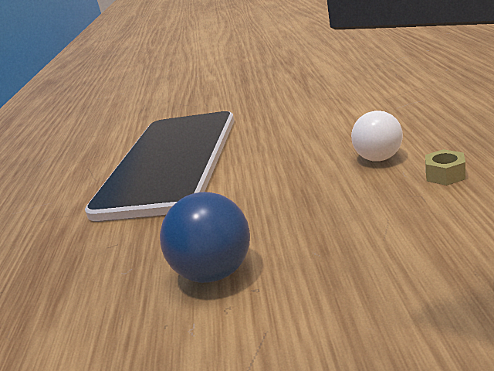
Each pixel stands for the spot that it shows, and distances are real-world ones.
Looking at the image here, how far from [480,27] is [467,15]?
1.487 ft

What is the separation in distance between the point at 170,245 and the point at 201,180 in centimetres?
10.0

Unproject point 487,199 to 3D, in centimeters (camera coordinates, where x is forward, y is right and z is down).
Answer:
(25.5, 11.6, 0.7)

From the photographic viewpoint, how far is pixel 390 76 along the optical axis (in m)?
0.441

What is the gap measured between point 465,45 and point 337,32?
173 mm

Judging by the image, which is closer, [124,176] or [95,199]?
[95,199]

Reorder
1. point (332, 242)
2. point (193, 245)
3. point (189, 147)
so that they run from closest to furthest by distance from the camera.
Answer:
point (193, 245), point (332, 242), point (189, 147)

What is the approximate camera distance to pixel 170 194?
12.04 inches

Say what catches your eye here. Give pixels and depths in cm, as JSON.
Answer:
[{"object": "phone", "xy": [163, 168], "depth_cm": 34.1}, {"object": "nut", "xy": [445, 171], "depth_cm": 26.9}]

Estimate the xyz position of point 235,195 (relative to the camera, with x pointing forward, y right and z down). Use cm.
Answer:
(30.7, -0.6, 0.6)

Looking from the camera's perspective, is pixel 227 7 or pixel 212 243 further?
pixel 227 7

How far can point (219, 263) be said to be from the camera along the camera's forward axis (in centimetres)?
21.9

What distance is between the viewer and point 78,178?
1.231 feet

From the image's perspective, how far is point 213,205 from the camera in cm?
22.2

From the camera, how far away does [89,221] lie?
313 millimetres

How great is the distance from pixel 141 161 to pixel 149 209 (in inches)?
2.69

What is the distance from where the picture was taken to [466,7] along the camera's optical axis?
4.76 inches

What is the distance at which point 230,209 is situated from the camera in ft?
0.739
